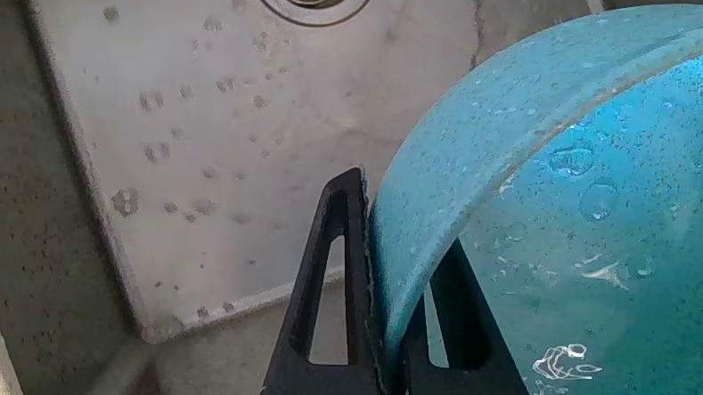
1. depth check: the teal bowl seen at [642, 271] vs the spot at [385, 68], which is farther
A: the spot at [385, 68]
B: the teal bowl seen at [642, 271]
A
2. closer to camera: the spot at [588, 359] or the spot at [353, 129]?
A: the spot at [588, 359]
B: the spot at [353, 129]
A
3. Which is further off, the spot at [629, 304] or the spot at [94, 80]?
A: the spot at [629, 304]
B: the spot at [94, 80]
B
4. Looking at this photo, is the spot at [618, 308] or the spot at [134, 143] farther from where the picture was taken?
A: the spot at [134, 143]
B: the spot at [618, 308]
A
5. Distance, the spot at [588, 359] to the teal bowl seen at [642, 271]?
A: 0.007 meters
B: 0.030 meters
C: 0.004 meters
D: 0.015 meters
B
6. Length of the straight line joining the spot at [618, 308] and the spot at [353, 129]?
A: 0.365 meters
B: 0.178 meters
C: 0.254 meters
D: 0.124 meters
A
